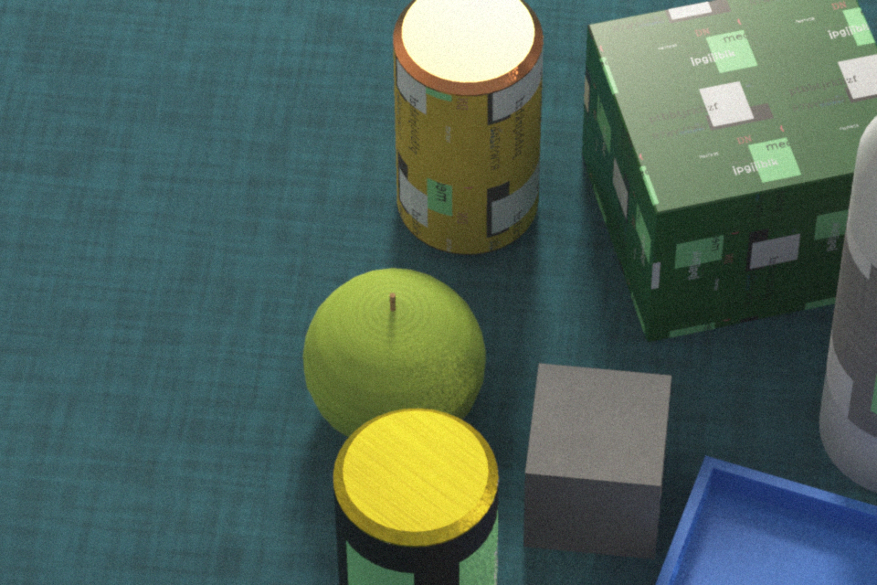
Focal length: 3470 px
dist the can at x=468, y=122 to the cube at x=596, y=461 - 0.17 m.
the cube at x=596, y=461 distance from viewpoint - 1.46 m.
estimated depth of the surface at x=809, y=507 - 1.51 m.
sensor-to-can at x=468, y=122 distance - 1.52 m.
